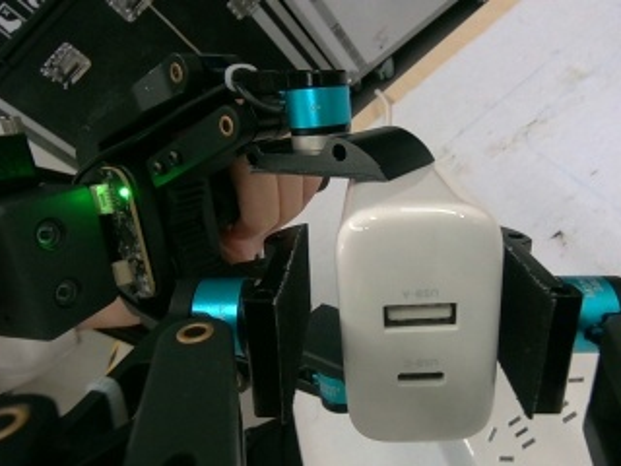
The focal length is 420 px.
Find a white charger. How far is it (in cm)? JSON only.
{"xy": [420, 257], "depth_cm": 7.2}
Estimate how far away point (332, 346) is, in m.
0.121
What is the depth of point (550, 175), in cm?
34.0
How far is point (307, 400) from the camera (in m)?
0.357
